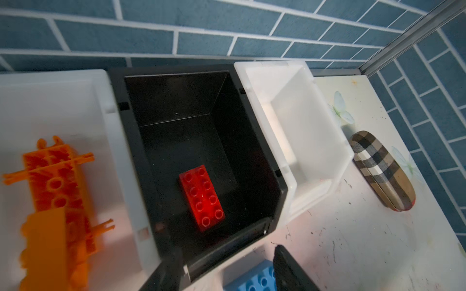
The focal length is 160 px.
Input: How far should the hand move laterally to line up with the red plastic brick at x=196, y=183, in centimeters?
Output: 3.5 cm left
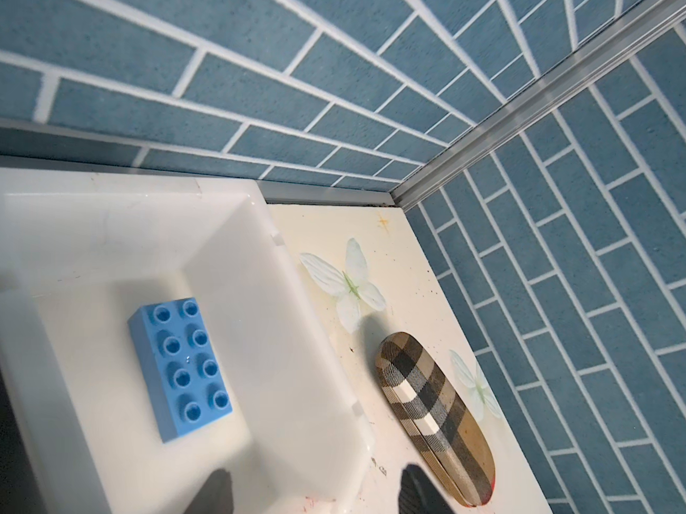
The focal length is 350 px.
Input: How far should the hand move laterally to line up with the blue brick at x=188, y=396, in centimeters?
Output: 6.4 cm left
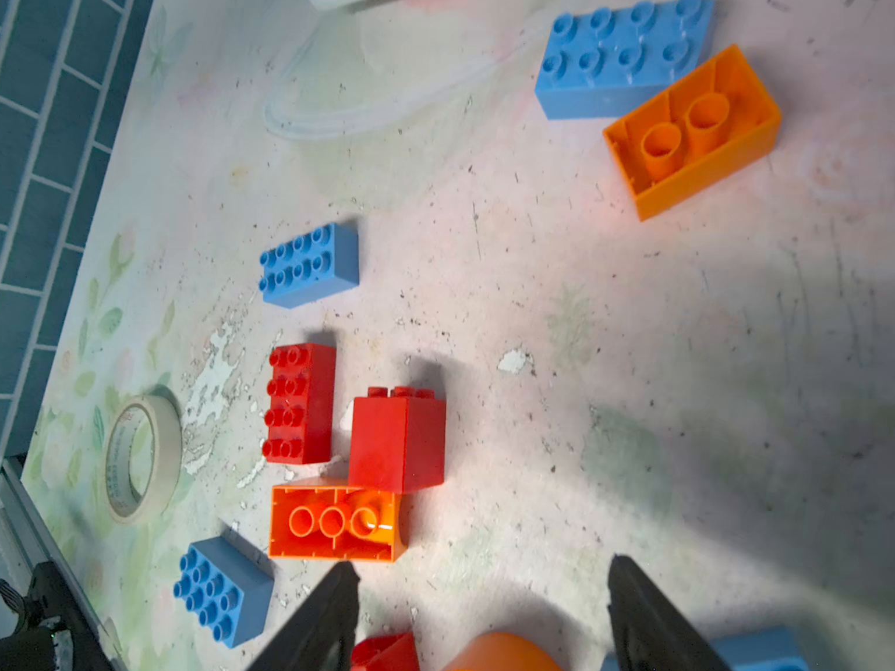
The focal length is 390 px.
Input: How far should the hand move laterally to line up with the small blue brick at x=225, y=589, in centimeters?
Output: 14.9 cm left
